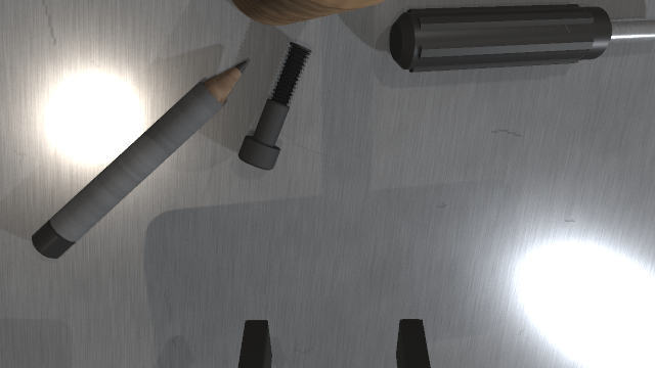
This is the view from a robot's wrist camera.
depth at point (203, 316): 190 millimetres
distance from camera to the screwdriver seen at (507, 36): 170 millimetres
point (486, 230) distance from viewpoint: 209 millimetres
point (154, 216) ↔ the pen seen at (135, 164) distance: 23 millimetres
